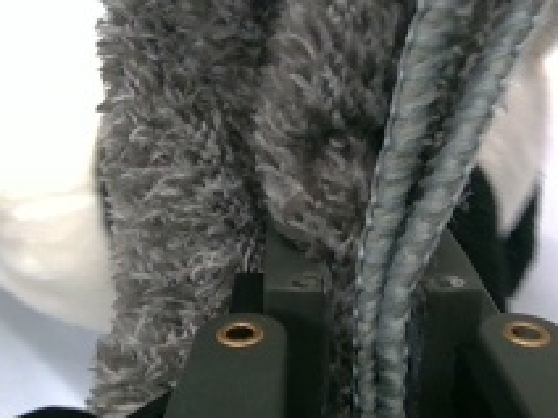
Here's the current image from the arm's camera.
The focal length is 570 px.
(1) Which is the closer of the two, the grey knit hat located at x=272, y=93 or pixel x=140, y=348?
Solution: grey knit hat located at x=272, y=93
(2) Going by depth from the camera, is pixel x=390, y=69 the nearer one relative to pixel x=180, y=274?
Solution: Yep.
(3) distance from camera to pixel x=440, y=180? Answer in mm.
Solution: 76
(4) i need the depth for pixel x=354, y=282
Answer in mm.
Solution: 83
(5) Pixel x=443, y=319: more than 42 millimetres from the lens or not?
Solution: Yep.
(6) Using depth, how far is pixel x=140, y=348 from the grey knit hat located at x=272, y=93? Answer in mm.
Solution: 58
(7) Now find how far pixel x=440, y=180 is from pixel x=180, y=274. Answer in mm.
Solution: 56
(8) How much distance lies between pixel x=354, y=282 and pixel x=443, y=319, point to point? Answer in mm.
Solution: 14
